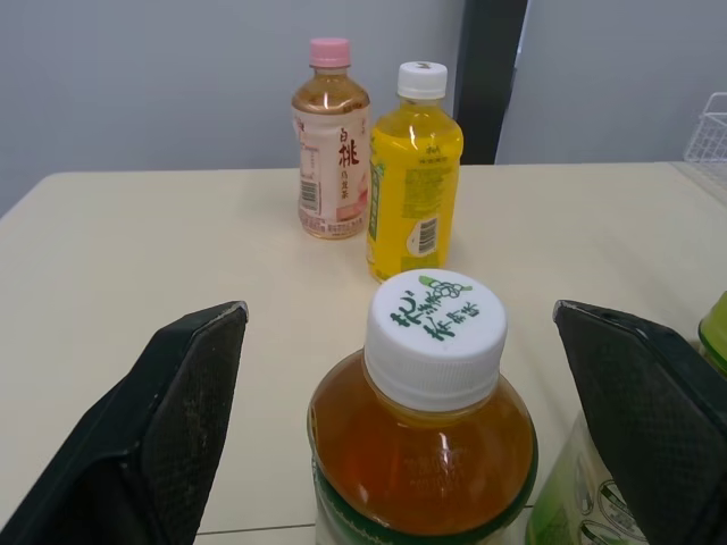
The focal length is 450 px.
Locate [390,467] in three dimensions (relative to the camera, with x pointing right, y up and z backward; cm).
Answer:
(0.5, -4.2, -9.6)

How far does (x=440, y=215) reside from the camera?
0.301 m

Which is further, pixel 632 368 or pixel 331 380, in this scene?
pixel 331 380

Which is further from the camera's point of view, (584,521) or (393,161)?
(393,161)

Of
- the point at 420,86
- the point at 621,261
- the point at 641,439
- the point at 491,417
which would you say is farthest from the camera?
the point at 621,261

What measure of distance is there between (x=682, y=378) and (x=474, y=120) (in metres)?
0.629

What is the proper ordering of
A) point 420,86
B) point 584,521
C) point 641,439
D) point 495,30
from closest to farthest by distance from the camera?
1. point 641,439
2. point 584,521
3. point 420,86
4. point 495,30

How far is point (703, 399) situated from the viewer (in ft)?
0.199

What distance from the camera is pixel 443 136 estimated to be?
27.4 cm

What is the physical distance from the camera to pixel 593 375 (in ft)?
0.282

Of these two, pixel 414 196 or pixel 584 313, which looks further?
pixel 414 196

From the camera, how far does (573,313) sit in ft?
0.308

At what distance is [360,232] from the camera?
398 mm

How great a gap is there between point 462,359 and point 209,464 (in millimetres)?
48

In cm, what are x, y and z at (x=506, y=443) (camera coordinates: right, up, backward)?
(3.2, -3.9, -10.1)

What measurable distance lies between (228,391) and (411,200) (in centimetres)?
21.8

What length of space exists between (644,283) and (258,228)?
32.6 cm

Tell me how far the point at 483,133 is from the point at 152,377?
0.653m

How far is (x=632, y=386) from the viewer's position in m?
0.074

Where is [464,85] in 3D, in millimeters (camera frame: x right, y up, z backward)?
(136, 257, -611)

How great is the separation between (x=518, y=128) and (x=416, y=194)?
462mm

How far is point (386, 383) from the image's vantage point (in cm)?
8.9

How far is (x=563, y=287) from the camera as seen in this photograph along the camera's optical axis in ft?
1.137
